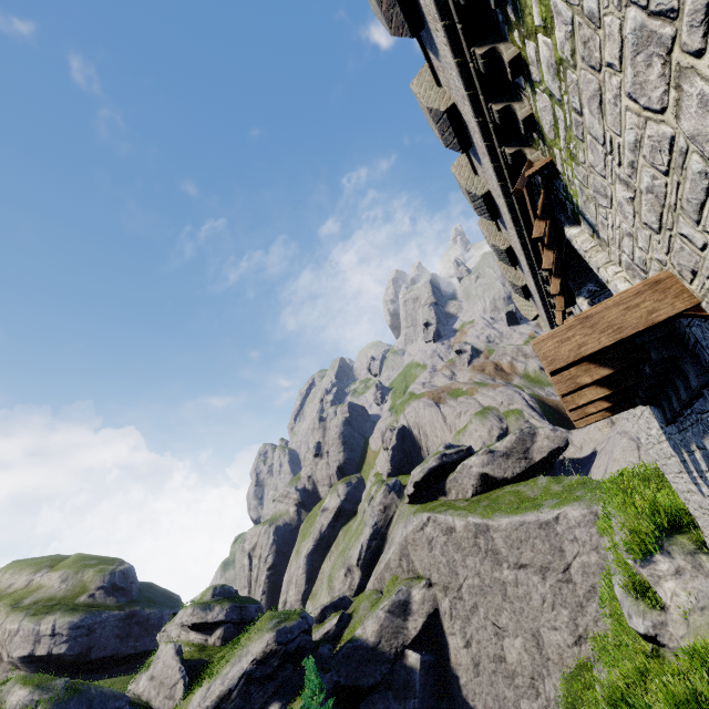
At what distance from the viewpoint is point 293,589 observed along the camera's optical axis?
60250 millimetres

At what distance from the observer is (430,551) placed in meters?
36.1

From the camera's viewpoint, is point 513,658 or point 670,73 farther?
point 513,658

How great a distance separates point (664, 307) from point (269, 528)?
77.8 metres

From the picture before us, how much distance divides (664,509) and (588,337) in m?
16.7

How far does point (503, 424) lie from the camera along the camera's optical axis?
54.8m

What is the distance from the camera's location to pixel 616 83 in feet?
11.1

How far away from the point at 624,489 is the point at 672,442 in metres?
12.8

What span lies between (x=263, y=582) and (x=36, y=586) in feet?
108

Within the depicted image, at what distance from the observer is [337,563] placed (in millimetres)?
48125

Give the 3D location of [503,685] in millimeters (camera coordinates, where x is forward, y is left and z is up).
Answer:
(29781, -12517, -27780)

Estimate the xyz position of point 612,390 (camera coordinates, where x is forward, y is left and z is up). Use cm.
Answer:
(689, -500, -70)

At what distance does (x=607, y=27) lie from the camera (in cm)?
309

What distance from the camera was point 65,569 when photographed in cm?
5225

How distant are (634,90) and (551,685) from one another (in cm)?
3800

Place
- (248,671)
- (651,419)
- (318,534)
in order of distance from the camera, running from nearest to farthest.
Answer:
(651,419)
(248,671)
(318,534)

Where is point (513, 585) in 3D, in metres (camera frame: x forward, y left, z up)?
(29.22, -13.10, -19.04)

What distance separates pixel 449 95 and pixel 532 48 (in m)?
4.12

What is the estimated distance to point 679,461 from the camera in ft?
31.8

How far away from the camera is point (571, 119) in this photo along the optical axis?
4609 mm

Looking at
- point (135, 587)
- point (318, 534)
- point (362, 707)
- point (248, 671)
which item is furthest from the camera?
point (318, 534)

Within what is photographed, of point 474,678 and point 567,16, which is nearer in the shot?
point 567,16

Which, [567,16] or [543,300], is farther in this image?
[543,300]
